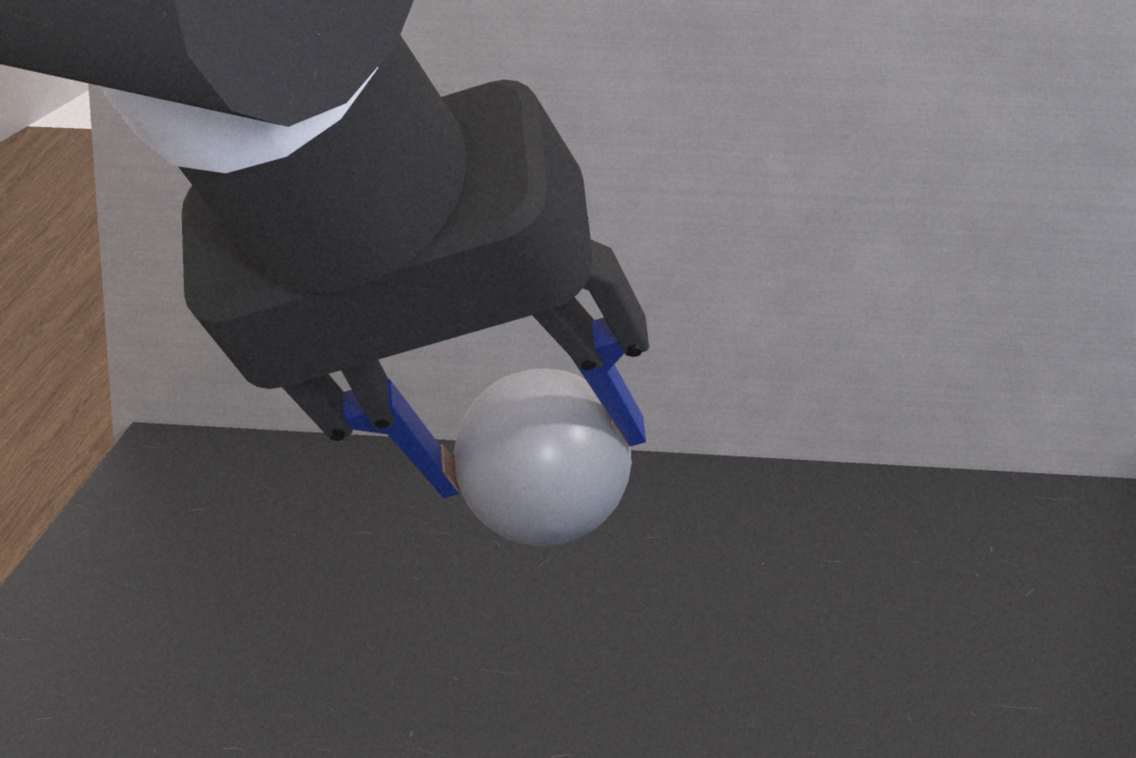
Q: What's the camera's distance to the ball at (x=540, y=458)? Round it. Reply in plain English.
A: I'd say 114 cm.
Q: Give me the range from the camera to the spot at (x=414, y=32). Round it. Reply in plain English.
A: Maybe 189 cm.
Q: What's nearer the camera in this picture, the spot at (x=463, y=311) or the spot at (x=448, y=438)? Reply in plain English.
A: It's the spot at (x=463, y=311).
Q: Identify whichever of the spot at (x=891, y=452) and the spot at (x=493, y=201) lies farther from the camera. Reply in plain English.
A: That's the spot at (x=891, y=452).
